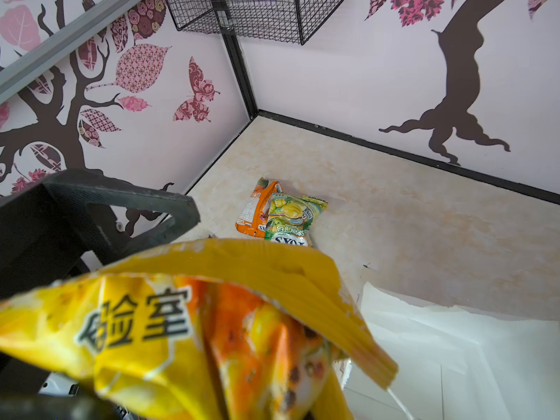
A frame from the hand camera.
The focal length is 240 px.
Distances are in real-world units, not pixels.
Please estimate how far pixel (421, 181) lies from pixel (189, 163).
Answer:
671 millimetres
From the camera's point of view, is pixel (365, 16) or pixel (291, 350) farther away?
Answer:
pixel (365, 16)
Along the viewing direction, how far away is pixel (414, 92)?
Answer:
561 millimetres
